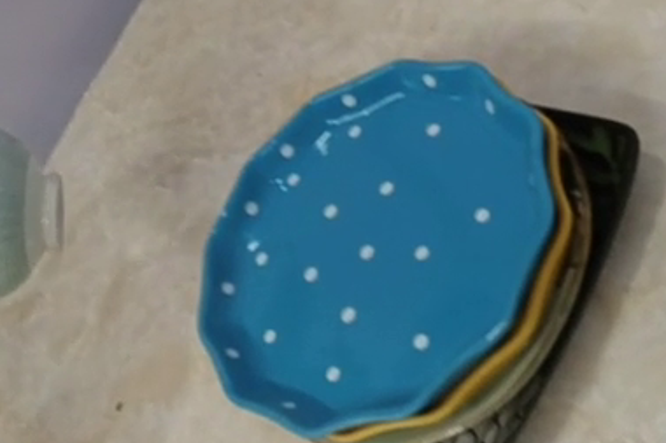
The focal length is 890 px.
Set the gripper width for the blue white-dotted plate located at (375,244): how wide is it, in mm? Maybe 192 millimetres.
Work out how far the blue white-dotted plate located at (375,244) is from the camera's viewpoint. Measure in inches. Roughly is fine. The depth is 17 inches.
